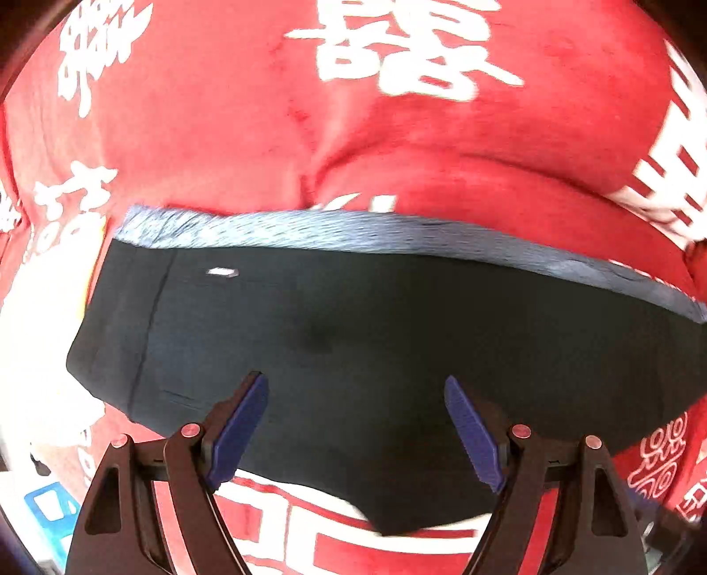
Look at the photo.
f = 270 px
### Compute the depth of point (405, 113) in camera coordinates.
15.6 centimetres

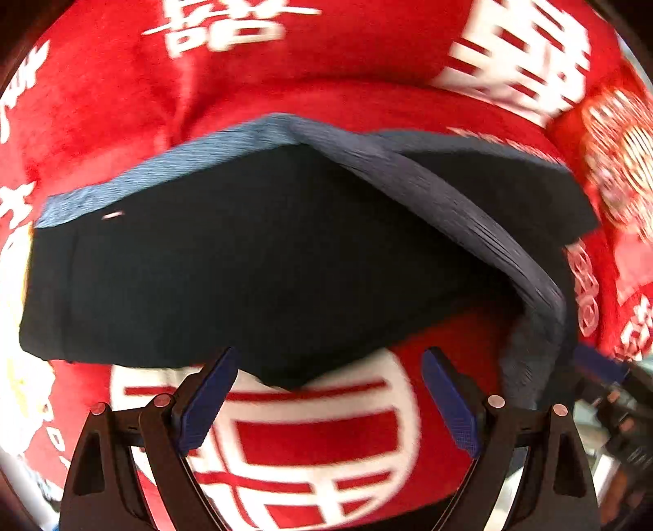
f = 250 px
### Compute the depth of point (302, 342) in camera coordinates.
15.1 centimetres

